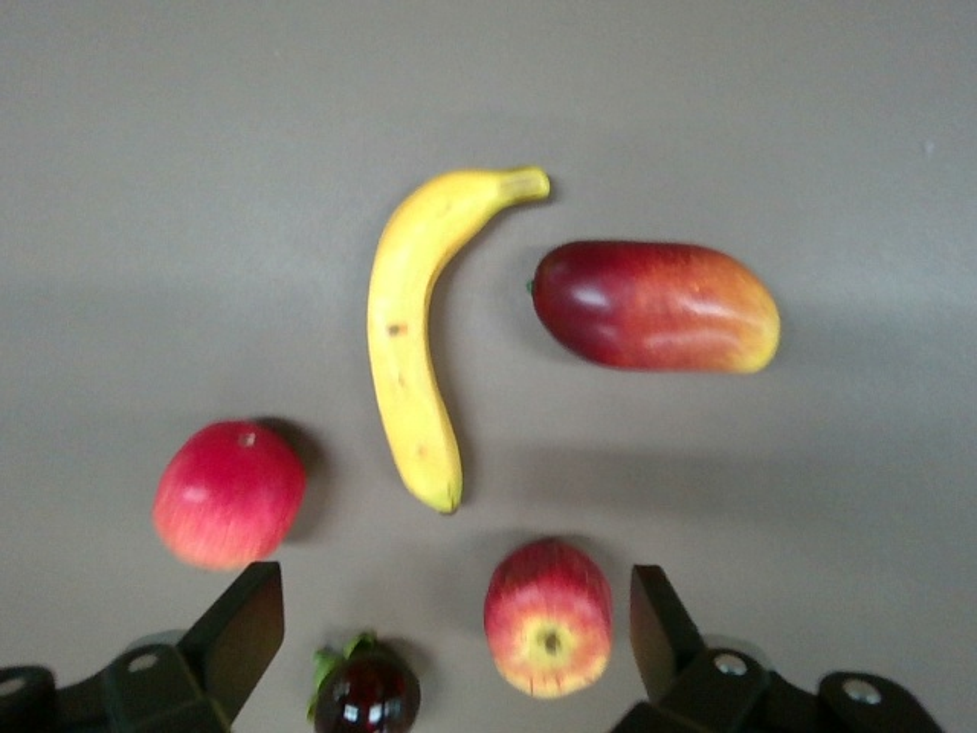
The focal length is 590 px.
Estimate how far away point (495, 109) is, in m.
0.322
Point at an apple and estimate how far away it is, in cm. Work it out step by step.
Pixel: (547, 599)
Endpoints: (548, 538), (548, 697)
Size in pixels = 697 - 538 = 159 px
Actual size ≈ 8.0 cm
Depth = focal length · actual size / size in pixels = 590 · 8.0 / 159 = 29.7 cm
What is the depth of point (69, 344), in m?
0.369
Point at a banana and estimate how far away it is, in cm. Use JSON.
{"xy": [449, 209], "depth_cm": 30.2}
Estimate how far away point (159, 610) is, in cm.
38.5
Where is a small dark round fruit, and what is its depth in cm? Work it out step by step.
Pixel: (371, 694)
Endpoints: (319, 689), (419, 689)
Size in pixels = 419 - 319 = 100 px
Actual size ≈ 5.6 cm
Depth = focal length · actual size / size in pixels = 590 · 5.6 / 100 = 33.0 cm
